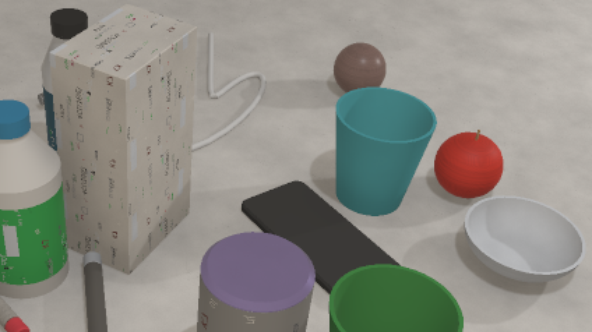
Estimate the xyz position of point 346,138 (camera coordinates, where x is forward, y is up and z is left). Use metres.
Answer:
(0.723, 0.023, -0.043)

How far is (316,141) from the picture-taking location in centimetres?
85.3

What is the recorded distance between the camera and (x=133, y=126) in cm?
59.3

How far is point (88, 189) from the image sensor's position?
0.635 metres

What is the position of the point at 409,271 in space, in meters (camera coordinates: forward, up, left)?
(0.583, -0.073, -0.079)

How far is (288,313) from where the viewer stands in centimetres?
51.6

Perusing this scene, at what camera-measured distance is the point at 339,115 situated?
72.9 cm

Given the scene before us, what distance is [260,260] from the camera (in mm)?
538

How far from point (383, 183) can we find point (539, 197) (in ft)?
0.586

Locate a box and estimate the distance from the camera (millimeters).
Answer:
[124,133], 588 millimeters

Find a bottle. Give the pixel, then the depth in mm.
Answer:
(17, 205), 581 mm

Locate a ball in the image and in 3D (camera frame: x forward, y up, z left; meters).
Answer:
(359, 67), at (0.895, 0.102, -0.066)

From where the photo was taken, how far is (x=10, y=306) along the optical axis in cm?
62.6

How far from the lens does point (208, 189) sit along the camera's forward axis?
771 mm

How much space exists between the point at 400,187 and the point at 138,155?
0.814ft
